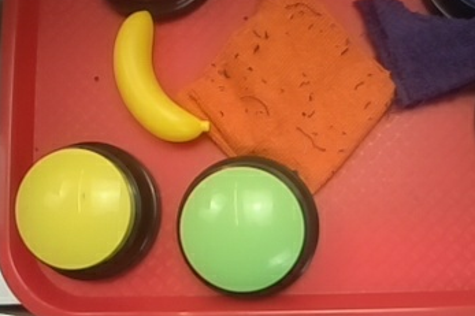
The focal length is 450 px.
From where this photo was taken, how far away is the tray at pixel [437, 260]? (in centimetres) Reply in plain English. The tray at pixel [437, 260] lies at roughly 28.9 centimetres from the camera.
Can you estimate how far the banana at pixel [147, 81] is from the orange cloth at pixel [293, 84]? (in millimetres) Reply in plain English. The straight-line distance between the orange cloth at pixel [293, 84] and the banana at pixel [147, 81] is 89 millimetres.
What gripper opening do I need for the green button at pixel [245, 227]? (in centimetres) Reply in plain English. In reality, the green button at pixel [245, 227] is 8.0 centimetres wide.
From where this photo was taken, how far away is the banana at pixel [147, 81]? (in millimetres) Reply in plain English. The banana at pixel [147, 81] is at a depth of 269 millimetres.
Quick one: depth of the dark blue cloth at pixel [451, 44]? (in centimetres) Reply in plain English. From the viewpoint of this photo, the dark blue cloth at pixel [451, 44] is 27.2 centimetres away.
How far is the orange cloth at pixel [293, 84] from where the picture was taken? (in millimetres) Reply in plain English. In this image, the depth of the orange cloth at pixel [293, 84] is roughly 276 millimetres.
